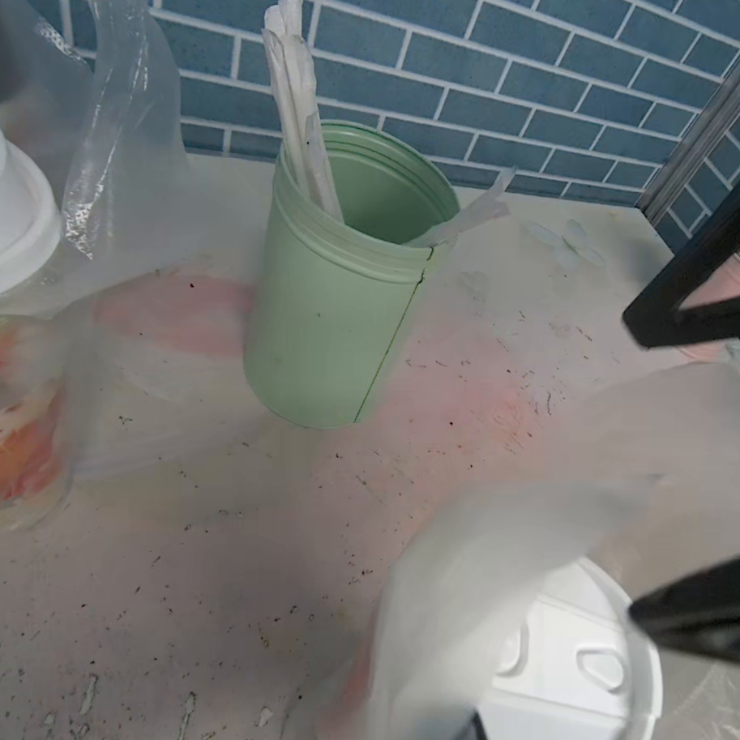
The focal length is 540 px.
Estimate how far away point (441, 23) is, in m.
0.53
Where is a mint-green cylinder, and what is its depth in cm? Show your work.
Pixel: (339, 292)
Edges: (264, 255), (417, 301)
Apparent size = sqrt((417 - 264)^2 + (301 - 255)^2) = 160 px
Actual size: about 9.1 cm
Distance from the camera = focal length * actual size / apparent size = 540 * 9.1 / 160 = 30.7 cm
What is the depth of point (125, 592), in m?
0.29
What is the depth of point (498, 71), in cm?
59.8
